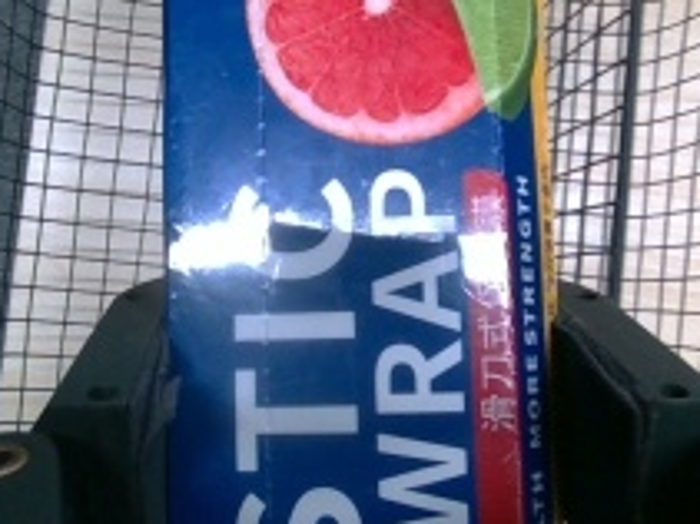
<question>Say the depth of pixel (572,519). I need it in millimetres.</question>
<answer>85 mm</answer>
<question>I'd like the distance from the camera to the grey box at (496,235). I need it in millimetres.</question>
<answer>grey box not visible</answer>
